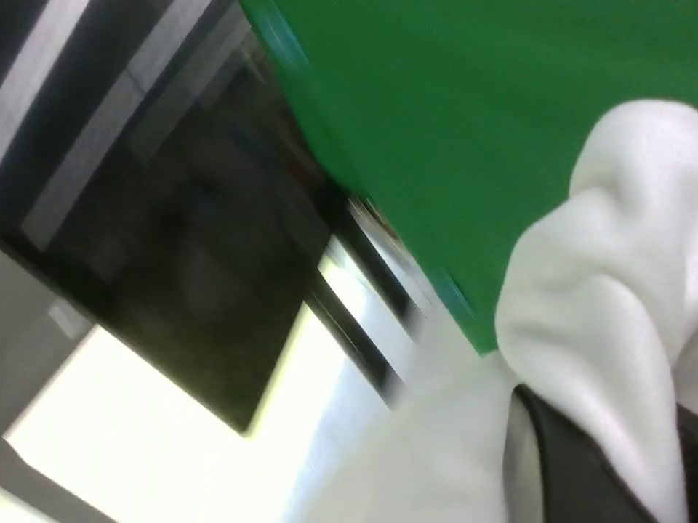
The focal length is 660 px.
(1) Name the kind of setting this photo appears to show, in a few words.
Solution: An indoor room
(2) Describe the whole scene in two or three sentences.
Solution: The view is tilted and partly blurred, with a bunched white fabric at the right in front of a flat green area. On the left is a dark, glossy panel with reflections, and below it is a very bright, overexposed area. Part of a dark object shows at the lower right, next to the fabric.
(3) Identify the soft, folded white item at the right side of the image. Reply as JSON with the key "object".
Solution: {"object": "white cloth"}
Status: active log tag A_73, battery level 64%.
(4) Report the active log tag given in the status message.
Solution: The active log tag is A_73.
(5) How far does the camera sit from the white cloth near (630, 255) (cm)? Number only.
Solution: 10.8
